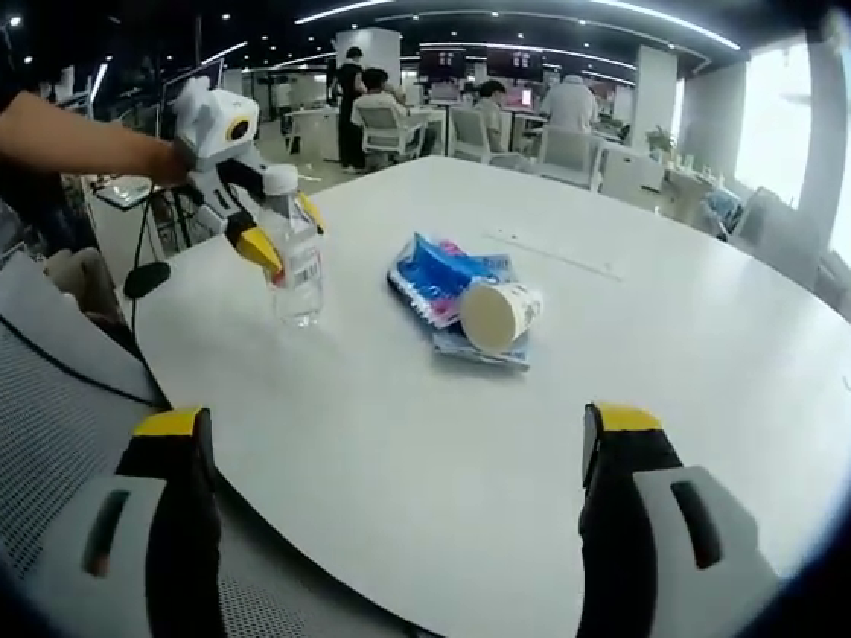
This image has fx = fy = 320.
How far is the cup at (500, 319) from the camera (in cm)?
32.0
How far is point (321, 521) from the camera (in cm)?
18.7
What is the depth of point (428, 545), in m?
0.172
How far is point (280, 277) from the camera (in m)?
0.294
